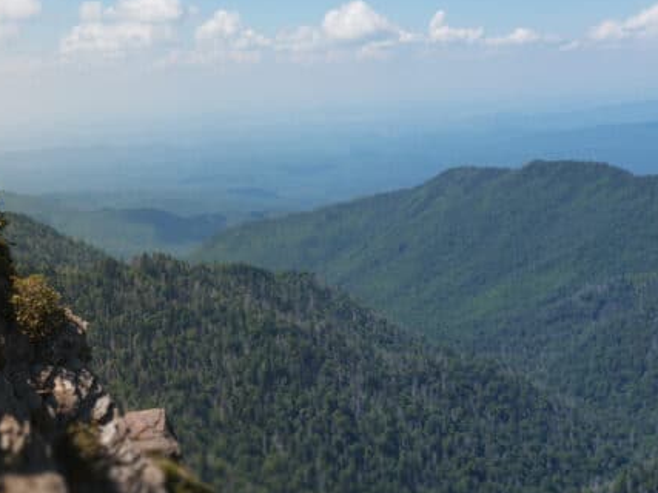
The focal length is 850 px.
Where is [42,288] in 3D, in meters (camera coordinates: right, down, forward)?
(-6.33, 0.92, 18.71)

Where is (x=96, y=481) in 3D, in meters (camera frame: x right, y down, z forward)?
(-1.88, 1.89, 6.95)

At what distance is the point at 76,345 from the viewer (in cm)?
1952

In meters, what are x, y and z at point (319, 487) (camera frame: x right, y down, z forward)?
(-0.09, 2.08, 7.55)

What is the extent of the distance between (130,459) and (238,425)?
130 feet

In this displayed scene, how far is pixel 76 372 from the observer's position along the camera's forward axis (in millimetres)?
18522

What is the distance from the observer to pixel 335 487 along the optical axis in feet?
25.2

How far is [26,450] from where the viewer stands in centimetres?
736

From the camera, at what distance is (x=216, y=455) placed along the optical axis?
29.1ft

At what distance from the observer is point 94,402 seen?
17.9 m

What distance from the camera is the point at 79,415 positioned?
17.1 metres

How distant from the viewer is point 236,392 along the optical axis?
79.5m

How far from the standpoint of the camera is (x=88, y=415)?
17.4 m

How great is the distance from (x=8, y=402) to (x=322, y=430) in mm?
54897

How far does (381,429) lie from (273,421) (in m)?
20.5
